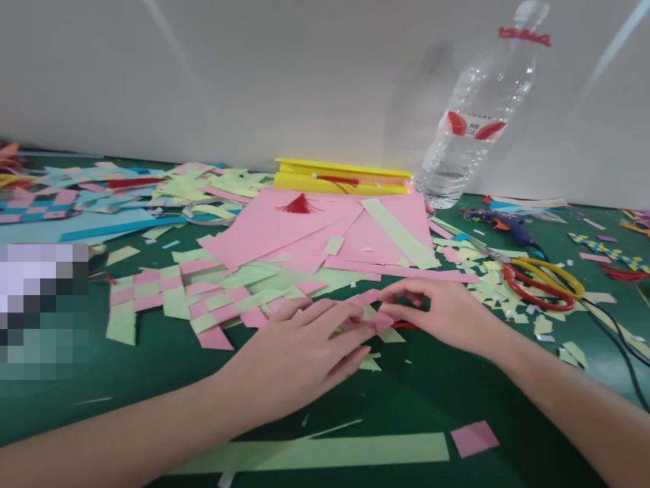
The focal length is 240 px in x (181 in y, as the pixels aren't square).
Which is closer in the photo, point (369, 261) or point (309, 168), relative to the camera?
point (369, 261)

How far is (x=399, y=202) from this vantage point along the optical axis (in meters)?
0.433

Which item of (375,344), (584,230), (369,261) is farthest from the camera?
(584,230)

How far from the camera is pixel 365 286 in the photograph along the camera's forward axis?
0.291m

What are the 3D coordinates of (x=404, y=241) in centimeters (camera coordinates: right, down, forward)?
(12.3, -0.5, 35.2)

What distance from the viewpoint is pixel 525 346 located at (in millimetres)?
155

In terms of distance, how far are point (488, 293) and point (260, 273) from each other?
29.3cm

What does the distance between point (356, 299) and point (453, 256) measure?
0.588ft

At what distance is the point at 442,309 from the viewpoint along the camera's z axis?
0.631ft

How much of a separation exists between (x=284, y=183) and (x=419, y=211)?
25.9 cm

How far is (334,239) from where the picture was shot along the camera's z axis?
355 millimetres

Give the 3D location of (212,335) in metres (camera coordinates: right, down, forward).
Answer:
(-0.102, 0.113, 0.245)

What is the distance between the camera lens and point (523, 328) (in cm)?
23.5

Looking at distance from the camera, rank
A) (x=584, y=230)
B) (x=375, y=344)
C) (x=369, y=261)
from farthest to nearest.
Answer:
(x=584, y=230) → (x=369, y=261) → (x=375, y=344)

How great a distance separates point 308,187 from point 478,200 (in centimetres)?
37.0

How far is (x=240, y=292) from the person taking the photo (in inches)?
11.10

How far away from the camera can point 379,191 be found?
459 mm

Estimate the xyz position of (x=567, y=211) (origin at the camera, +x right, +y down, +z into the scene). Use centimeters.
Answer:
(55.7, -10.2, 44.9)

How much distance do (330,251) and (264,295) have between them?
0.370 feet

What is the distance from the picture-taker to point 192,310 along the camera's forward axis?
0.870 ft

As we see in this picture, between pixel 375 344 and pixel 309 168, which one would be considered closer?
pixel 375 344

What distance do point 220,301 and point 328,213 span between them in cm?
22.5

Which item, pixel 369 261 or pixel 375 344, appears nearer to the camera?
pixel 375 344
